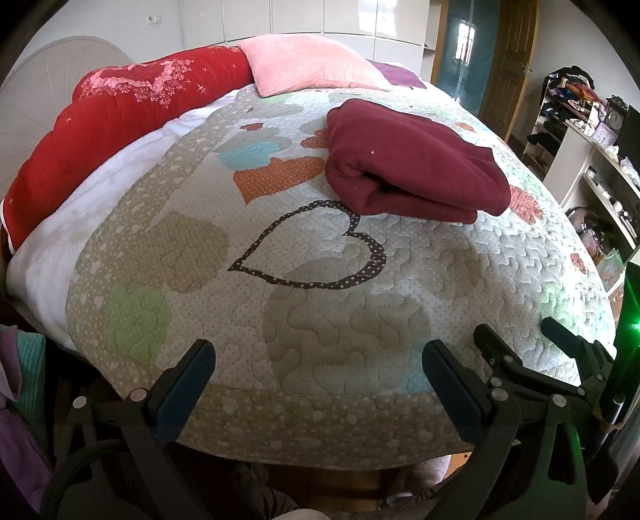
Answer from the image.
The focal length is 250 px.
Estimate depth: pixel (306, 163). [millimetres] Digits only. 291
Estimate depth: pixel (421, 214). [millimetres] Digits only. 222
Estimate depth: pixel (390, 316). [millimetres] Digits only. 170
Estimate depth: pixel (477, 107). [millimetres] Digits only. 2307
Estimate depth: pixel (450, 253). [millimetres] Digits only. 205
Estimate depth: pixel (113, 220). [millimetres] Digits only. 229
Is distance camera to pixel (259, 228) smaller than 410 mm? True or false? true
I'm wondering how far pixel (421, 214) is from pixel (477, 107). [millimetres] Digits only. 3661
